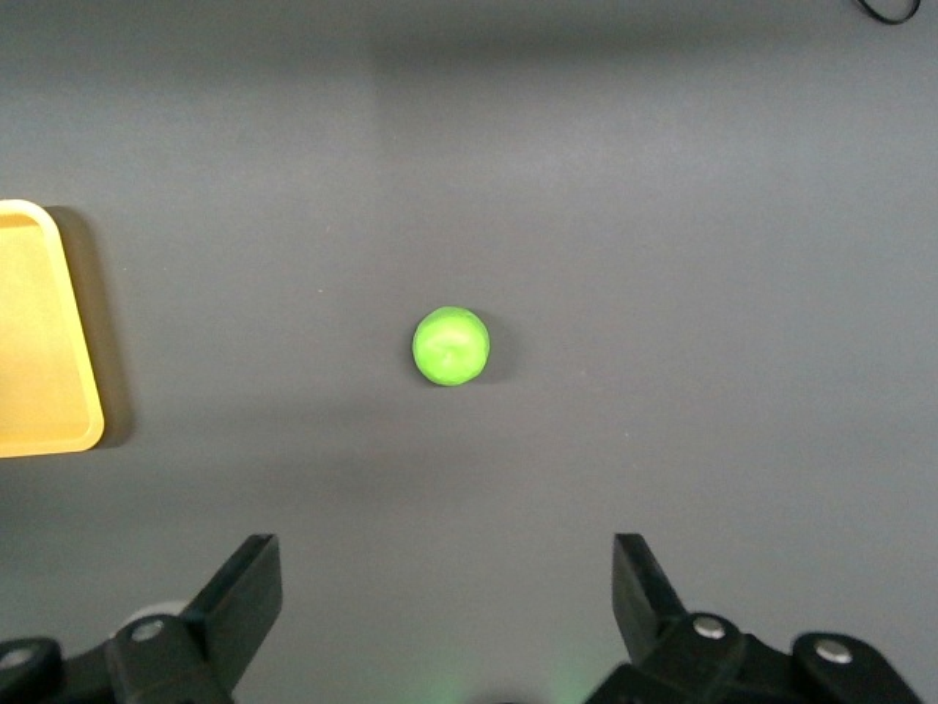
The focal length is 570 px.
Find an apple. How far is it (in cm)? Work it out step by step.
Location: (450, 348)
Opposite edges: (451, 307), (451, 386)
Apparent span = 386 - 307 = 79 px
Real span: about 7.8 cm
Distance = focal length * real span / apparent span = 570 * 7.8 / 79 = 56.3 cm
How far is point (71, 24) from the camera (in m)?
0.545
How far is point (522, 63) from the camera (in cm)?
55.1
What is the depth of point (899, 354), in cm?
61.0
